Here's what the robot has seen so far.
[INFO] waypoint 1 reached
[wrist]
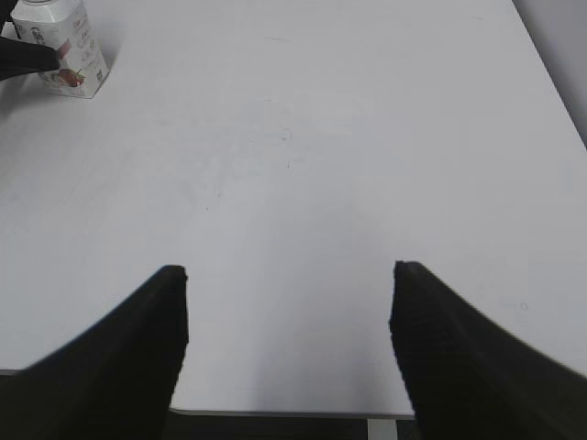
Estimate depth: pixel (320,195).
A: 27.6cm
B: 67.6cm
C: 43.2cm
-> C
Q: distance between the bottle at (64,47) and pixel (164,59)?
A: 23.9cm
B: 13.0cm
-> B
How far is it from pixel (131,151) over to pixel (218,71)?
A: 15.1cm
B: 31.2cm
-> A
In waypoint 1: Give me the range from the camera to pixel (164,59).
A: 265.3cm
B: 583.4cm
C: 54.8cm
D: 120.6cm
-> C
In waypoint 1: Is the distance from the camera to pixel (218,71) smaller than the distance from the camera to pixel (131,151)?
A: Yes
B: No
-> B
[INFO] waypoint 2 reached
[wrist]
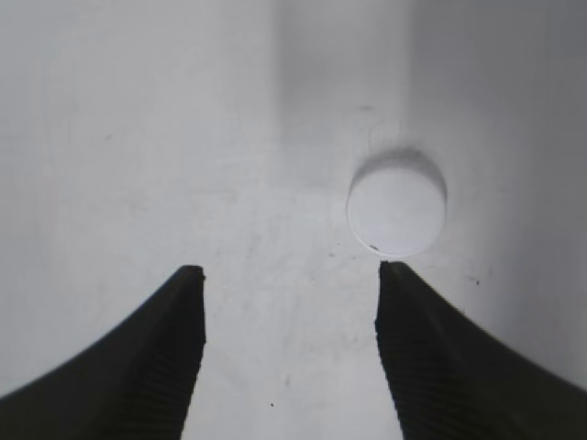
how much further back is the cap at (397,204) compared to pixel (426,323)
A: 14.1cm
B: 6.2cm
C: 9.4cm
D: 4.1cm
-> C
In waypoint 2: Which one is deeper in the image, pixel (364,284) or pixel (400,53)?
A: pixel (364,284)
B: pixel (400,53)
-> A
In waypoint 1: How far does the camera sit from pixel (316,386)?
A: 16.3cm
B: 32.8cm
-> B
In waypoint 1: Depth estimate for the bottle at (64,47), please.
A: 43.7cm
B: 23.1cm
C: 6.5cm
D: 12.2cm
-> A
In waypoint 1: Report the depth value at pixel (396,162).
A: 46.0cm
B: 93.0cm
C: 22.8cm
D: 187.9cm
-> A
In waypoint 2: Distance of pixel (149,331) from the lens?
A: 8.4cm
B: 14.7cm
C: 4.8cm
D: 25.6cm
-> A
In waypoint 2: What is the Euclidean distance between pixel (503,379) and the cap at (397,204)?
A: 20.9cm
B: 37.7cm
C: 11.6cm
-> C
